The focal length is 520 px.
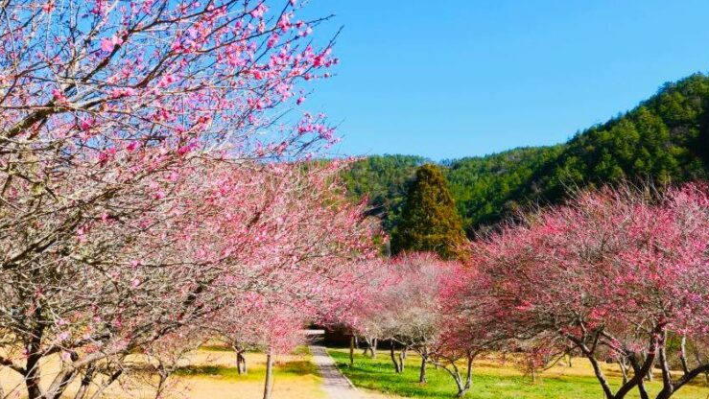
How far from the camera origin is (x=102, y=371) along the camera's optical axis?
21.0ft

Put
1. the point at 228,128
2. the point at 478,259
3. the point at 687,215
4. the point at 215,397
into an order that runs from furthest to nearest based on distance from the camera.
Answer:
the point at 215,397 → the point at 478,259 → the point at 687,215 → the point at 228,128

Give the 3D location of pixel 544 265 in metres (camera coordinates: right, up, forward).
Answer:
(4.53, -1.57, 12.28)

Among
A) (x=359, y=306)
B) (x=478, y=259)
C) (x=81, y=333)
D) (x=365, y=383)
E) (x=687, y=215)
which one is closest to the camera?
(x=81, y=333)

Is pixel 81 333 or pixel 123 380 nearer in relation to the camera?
pixel 81 333

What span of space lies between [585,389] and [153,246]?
28.7 metres

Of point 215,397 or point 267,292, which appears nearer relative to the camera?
point 267,292

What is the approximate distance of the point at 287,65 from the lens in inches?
145

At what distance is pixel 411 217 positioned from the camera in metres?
53.1

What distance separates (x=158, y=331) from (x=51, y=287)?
9.05ft

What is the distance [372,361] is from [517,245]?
1032 inches

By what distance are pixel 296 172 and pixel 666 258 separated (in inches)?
348

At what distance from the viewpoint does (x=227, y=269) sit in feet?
17.3

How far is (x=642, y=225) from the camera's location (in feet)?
41.2

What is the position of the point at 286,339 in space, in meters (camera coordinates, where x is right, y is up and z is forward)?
(-2.77, -5.66, 21.01)

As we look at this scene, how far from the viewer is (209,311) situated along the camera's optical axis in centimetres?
588

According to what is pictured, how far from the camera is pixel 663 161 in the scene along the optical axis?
46556mm

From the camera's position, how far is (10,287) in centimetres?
522

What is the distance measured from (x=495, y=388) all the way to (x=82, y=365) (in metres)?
24.4

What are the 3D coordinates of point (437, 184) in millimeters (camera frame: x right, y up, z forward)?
(8920, 1592, 55160)

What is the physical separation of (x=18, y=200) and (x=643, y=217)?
13.9 metres

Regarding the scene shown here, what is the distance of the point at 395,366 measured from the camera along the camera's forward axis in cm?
3296
